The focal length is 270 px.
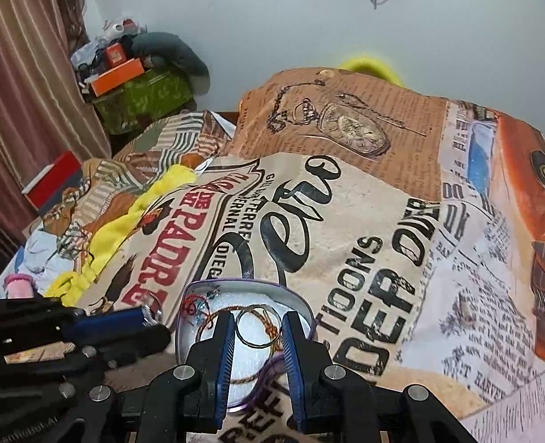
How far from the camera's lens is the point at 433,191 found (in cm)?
32.2

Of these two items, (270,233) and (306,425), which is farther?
(270,233)

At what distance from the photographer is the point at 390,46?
93.6 cm

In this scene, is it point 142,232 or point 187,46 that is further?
point 187,46

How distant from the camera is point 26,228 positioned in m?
0.928

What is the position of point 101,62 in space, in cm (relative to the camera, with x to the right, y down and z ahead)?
(-87.7, -88.6, 107.3)

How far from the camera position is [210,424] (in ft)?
0.193

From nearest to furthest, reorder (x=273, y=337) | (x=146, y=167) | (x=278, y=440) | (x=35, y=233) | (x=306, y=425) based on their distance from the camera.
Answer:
(x=306, y=425) < (x=278, y=440) < (x=273, y=337) < (x=35, y=233) < (x=146, y=167)

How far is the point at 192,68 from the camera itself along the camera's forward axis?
1.375 meters

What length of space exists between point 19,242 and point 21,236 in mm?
39

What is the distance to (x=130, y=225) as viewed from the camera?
1.386 feet

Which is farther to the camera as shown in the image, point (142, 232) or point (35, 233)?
point (35, 233)

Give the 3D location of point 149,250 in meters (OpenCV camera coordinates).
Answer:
(-0.125, 0.028, 0.259)

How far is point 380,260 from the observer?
0.226m

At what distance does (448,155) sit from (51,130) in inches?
75.01

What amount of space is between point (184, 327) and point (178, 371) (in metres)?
0.121

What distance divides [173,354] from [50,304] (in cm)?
10.4

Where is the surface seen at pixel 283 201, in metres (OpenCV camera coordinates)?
(0.013, -0.023, 0.314)

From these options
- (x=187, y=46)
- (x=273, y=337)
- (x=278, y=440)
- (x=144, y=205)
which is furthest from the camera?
(x=187, y=46)

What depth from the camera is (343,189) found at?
0.305m

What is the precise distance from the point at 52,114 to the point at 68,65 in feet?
1.082

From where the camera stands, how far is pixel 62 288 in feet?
1.538

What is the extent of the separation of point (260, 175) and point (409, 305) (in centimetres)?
27.2
